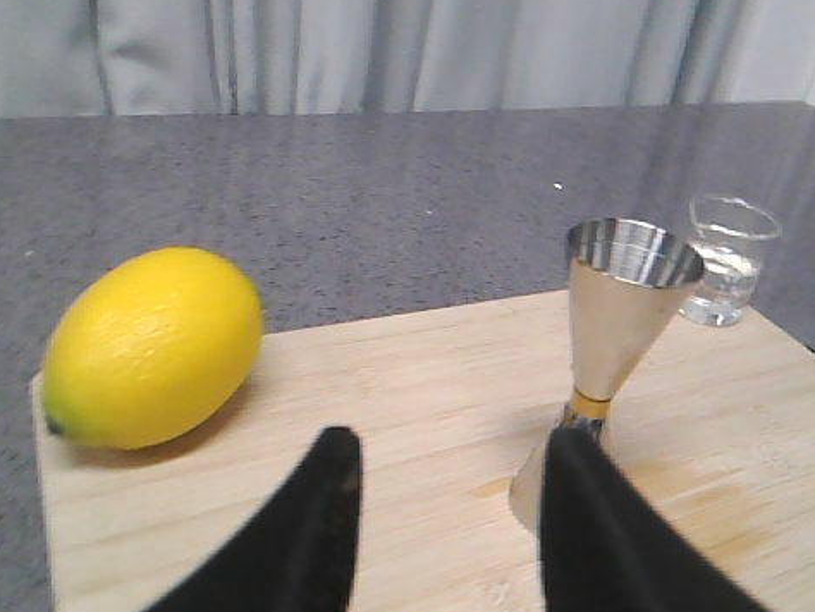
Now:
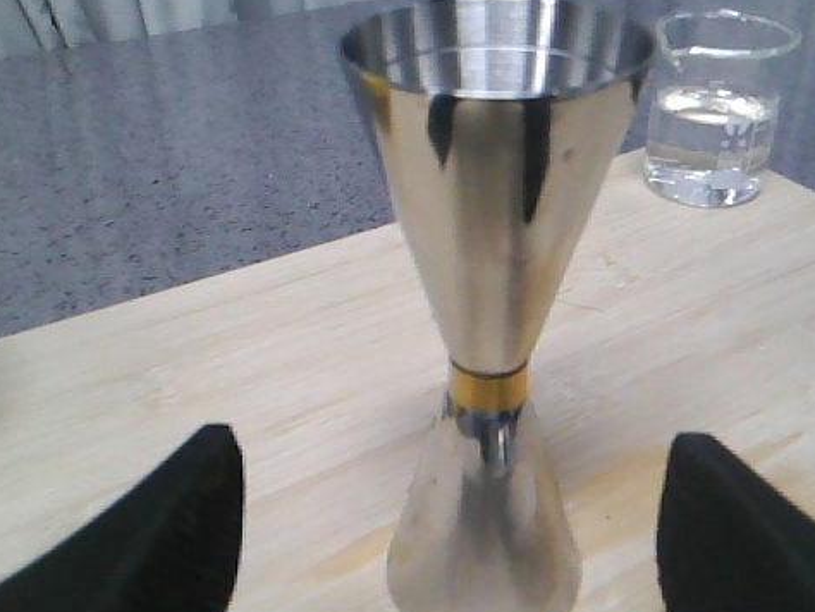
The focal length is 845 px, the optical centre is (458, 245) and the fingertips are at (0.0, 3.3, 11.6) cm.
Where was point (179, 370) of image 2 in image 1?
[377, 372]
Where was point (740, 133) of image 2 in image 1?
[733, 282]
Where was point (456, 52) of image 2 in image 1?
[612, 243]
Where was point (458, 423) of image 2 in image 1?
[571, 423]
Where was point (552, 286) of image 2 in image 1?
[635, 363]
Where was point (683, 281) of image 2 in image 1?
[683, 370]
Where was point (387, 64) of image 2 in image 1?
[581, 244]
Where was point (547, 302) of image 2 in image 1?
[630, 370]
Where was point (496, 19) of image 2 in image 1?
[635, 232]
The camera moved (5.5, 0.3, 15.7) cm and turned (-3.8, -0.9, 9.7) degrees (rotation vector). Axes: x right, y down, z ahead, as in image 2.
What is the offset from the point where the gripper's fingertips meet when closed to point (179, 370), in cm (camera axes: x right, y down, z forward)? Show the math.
Same point in image 1: (377, 372)
Lens distortion: small
Corrected for the turn = (377, 372) rotated by (3.8, 0.9, -9.7) degrees = (409, 326)
Disparity in x = 409 - 179 = 230 px
Pixels from centre = 409 - 458 = -49 px
Depth = (focal length * move right - pixels from centre * move ahead) / disparity = (845 * 5.5 - (-49) * 15.7) / 230 = (4647.5 - (-769.3)) / 230 = 5416.8 / 230 = 23.6 cm
Right of the camera = (x - centre x) * depth / focal length = (179 - 458) * 23.6 / 845 = -7.8 cm
Down from the camera = (y - centre y) * depth / focal length = (370 - 245) * 23.6 / 845 = 3.5 cm
From the fingertips = (right, down, depth) - fingertips = (-7.8, 3.5, 23.6) - (0.0, 3.3, 11.6) = (-7.8, 0.2, 12.0) cm
Would closing now pinch that exact spot? no
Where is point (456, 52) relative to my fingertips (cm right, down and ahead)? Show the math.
Same point in image 1: (612, 243)
Lens distortion: small
Corrected for the turn = (612, 243) rotated by (3.8, 0.9, -9.7) degrees = (619, 160)
Disparity in x = 619 - 456 = 163 px
Pixels from centre = 619 - 458 = 161 px
Depth = (focal length * move right - pixels from centre * move ahead) / disparity = (845 * 5.5 - 161 * 15.7) / 163 = (4647.5 - 2527.7) / 163 = 2119.8 / 163 = 13.0 cm
Right of the camera = (x - centre x) * depth / focal length = (456 - 458) * 13.0 / 845 = 0.0 cm
Down from the camera = (y - centre y) * depth / focal length = (52 - 245) * 13.0 / 845 = -3.0 cm
From the fingertips = (right, down, depth) - fingertips = (0.0, -3.0, 13.0) - (0.0, 3.3, 11.6) = (0.0, -6.3, 1.4) cm
Would closing now pinch that exact spot? no
